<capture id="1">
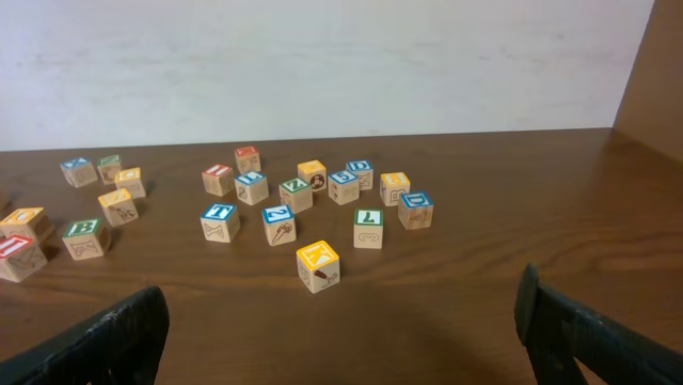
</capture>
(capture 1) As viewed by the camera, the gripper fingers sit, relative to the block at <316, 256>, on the right.
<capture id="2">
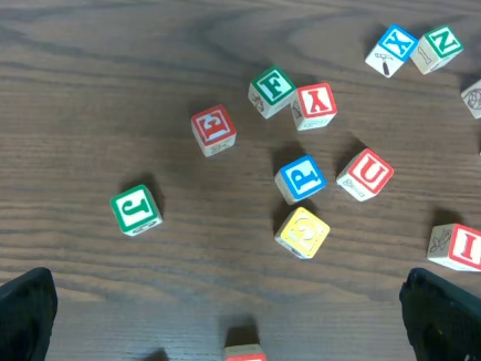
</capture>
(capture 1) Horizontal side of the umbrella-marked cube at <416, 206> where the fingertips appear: left
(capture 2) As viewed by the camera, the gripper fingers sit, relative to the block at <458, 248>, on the left.
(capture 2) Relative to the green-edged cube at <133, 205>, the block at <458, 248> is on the right in the image.
